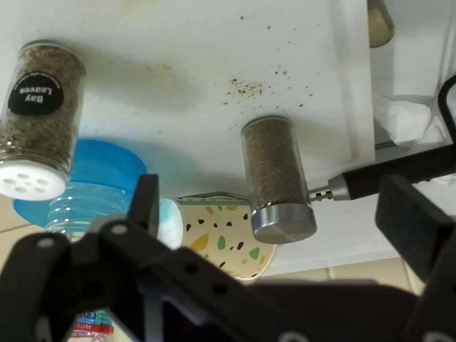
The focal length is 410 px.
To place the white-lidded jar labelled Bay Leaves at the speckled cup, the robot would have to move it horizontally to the right in the image.
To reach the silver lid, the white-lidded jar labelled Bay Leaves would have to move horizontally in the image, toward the right.
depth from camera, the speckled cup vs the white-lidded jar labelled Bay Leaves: farther
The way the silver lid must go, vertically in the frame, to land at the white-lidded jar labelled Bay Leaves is up.
